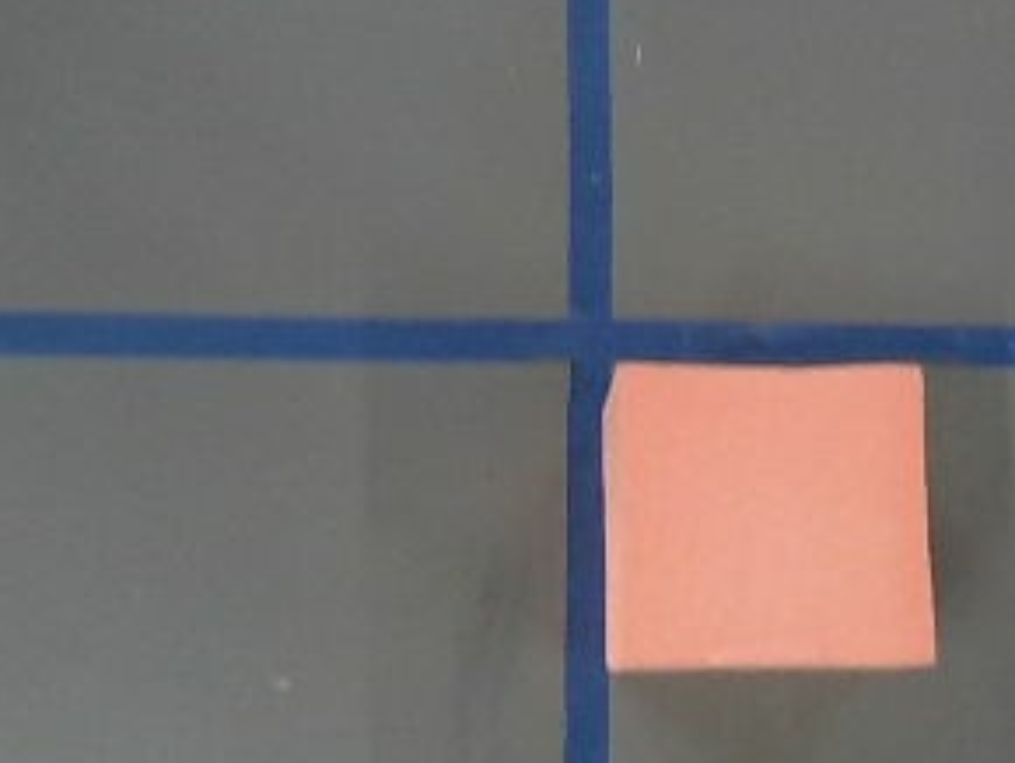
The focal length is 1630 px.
**How far is the orange block at x=764, y=484 from where the picture was taken (meters)?**
0.33m

**I'm about to grab the orange block at x=764, y=484. How wide is it (meters)?**
0.06m

